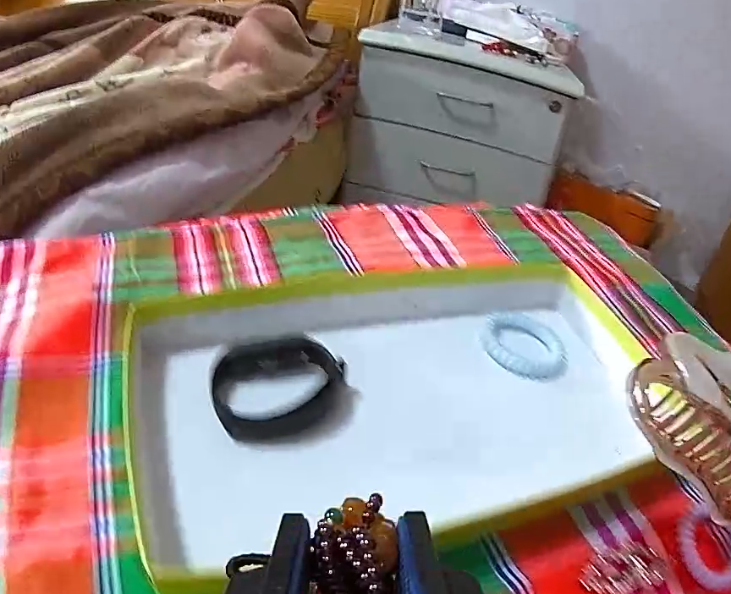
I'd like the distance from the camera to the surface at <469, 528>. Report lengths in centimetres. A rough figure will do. 18 cm
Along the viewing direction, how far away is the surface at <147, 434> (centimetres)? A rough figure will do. 22 cm
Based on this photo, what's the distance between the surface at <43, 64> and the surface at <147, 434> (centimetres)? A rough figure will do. 96 cm
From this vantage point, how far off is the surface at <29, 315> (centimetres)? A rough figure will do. 27 cm
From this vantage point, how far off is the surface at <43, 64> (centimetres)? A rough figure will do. 81 cm
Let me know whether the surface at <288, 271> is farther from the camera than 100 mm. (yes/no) Yes
